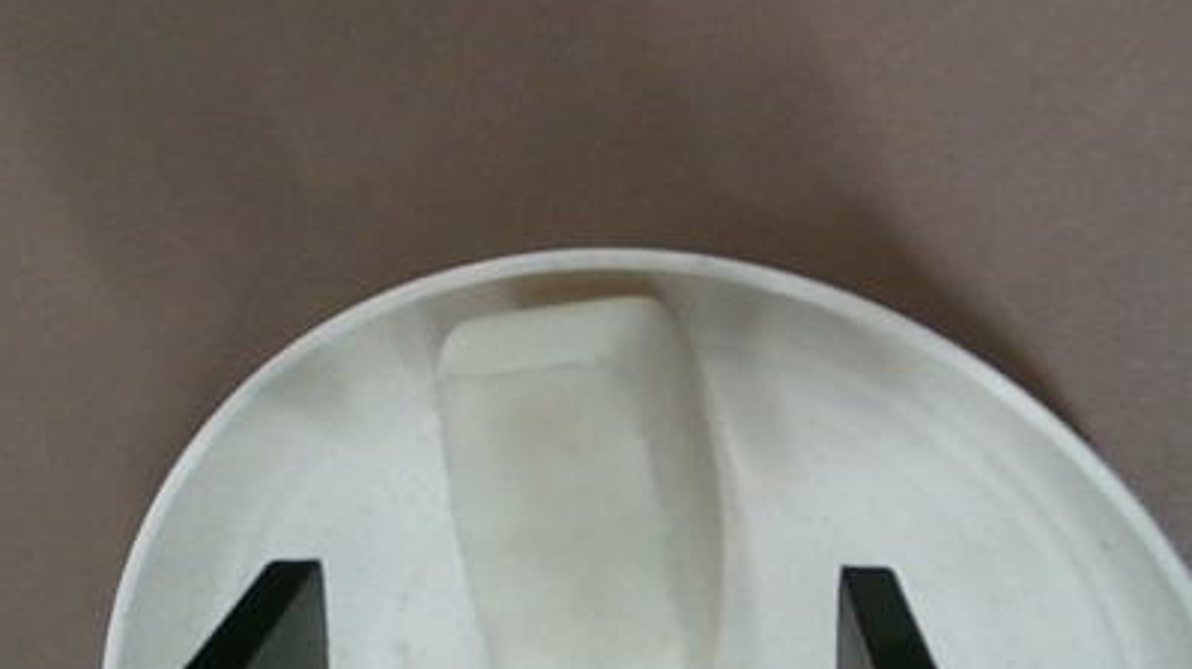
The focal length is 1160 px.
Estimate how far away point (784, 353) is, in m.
0.192
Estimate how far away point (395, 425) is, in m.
0.202
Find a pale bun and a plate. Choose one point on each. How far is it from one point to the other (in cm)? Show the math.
Pale bun: pixel (581, 497), depth ≈ 17.2 cm
Plate: pixel (972, 464), depth ≈ 18.7 cm
Offset in the image plane ≈ 6.2 cm
Depth offset = 18.7 - 17.2 = 1.5 cm
Total distance = √(offset in the image plane² + depth offset²) = √(6.2² + 1.5²) = 6.4 cm
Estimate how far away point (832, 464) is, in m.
0.195
